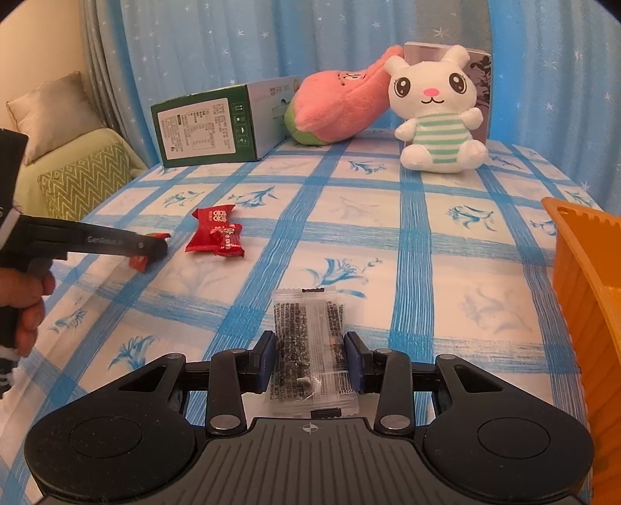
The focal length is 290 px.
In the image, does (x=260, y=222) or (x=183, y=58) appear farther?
(x=183, y=58)

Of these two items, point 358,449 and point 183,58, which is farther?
point 183,58

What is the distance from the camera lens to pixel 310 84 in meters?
0.426

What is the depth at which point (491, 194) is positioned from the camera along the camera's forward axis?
0.304 meters

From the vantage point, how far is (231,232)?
257 millimetres

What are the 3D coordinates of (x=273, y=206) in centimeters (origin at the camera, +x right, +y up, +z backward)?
(-4.0, 6.9, -31.5)

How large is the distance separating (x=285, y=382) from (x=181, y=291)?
5.74 inches

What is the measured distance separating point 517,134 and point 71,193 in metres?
1.411

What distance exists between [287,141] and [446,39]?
1.331ft

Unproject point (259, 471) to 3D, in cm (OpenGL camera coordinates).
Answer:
(-0.9, -3.7, -4.3)

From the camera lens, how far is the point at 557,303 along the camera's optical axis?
0.173 meters

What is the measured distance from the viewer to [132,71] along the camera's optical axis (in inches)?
34.10

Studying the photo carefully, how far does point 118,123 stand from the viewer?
41.84 inches

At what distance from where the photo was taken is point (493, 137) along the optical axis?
1.706 feet

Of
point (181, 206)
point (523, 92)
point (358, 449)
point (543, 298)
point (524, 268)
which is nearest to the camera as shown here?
point (358, 449)

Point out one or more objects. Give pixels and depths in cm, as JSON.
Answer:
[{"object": "sofa cushion", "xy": [84, 187], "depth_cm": 83.4}]

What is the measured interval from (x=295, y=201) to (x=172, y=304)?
0.177 metres

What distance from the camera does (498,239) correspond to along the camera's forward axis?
0.784 ft
